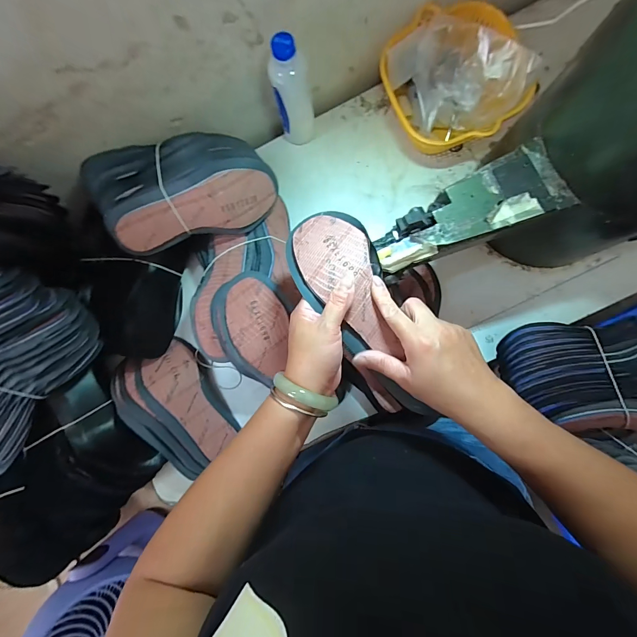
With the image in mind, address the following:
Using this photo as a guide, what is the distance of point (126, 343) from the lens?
0.509 m

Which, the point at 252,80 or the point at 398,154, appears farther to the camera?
the point at 398,154

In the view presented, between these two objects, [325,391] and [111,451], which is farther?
[111,451]

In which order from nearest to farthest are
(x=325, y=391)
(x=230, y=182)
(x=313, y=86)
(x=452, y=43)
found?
(x=325, y=391)
(x=230, y=182)
(x=452, y=43)
(x=313, y=86)

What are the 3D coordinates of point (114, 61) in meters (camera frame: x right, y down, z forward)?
(-0.245, -0.309, 0.386)

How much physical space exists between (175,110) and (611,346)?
71.0 cm

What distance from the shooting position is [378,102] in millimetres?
577

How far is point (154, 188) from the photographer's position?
44.1 cm

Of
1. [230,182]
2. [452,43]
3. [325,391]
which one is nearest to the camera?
[325,391]

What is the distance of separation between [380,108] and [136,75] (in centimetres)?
38.7

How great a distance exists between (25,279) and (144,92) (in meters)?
0.295

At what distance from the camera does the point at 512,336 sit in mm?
494

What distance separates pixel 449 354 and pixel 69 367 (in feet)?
1.663

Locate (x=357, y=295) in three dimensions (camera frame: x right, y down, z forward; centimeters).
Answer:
(4.1, -2.4, 33.5)

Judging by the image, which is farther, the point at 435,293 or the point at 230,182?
the point at 435,293

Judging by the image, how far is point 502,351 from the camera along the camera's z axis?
503 millimetres

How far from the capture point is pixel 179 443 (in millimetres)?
511

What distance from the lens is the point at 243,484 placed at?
0.958ft

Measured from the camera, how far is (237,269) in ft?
1.625

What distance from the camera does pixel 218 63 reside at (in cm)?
44.2

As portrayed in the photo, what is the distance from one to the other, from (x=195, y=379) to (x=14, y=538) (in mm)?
380

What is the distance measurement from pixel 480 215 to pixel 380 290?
151mm

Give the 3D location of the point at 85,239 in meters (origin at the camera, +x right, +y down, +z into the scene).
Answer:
(-0.384, -0.130, 0.529)
